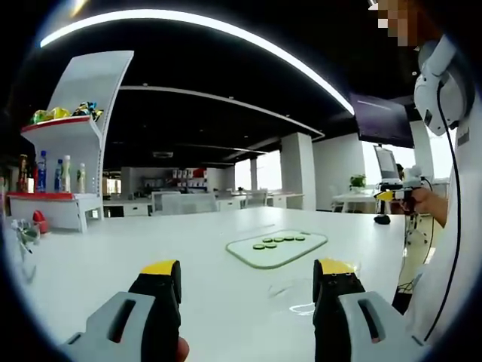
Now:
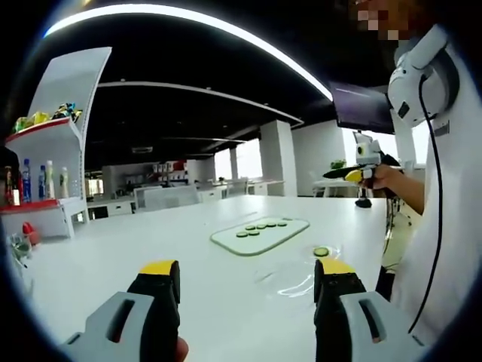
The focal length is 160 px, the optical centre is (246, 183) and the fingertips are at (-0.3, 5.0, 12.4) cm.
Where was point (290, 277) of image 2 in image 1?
[304, 293]
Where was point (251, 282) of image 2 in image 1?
[264, 296]
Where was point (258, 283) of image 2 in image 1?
[271, 298]
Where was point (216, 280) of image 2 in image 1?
[228, 291]
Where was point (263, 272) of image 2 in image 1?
[278, 287]
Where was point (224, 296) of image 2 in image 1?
[235, 308]
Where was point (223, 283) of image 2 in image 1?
[234, 295]
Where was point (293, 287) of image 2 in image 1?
[305, 305]
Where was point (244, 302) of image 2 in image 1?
[254, 316]
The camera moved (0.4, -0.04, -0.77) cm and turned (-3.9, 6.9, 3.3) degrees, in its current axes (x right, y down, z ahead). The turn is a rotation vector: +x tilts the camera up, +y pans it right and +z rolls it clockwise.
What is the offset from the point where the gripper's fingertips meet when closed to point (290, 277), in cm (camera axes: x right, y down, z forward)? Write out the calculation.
Same point in image 1: (304, 293)
Lens distortion: too large to triangulate
Depth: about 22.8 cm
Right of the camera: about 7.5 cm
Down from the camera: about 15.7 cm
Offset = (right, down, depth) - fingertips = (7.5, 15.7, 22.8) - (-0.3, 5.0, 12.4) = (7.8, 10.7, 10.4) cm
Is that point where the fingertips would close? no
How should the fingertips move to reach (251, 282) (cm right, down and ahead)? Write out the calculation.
Same point in image 1: (264, 296)
Lens distortion: too large to triangulate
Depth: about 22.7 cm
Right of the camera: about 0.8 cm
Down from the camera: about 16.2 cm
Offset = (right, down, depth) - fingertips = (0.8, 16.2, 22.7) - (-0.3, 5.0, 12.4) = (1.1, 11.2, 10.3) cm
Is that point where the fingertips would close? no
